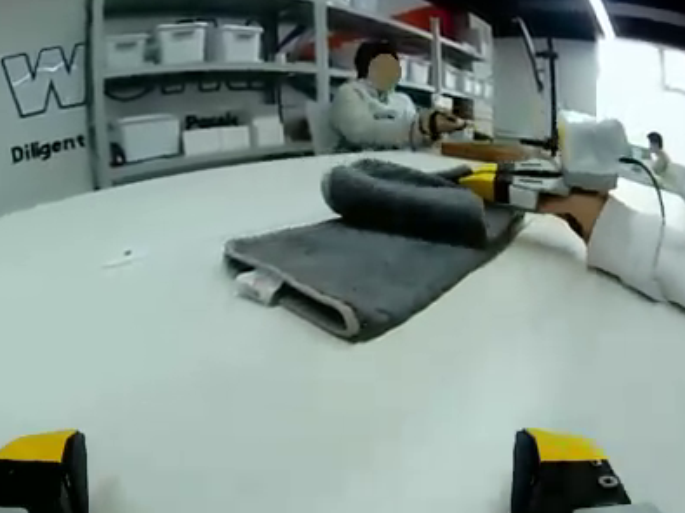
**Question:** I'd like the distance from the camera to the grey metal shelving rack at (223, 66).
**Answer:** 186.8 centimeters

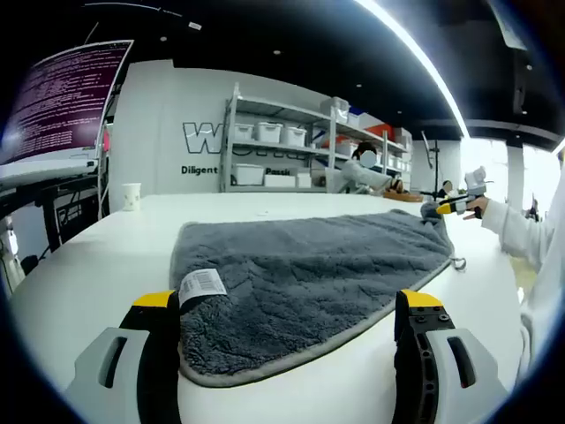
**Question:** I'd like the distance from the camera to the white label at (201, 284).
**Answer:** 13.9 centimeters

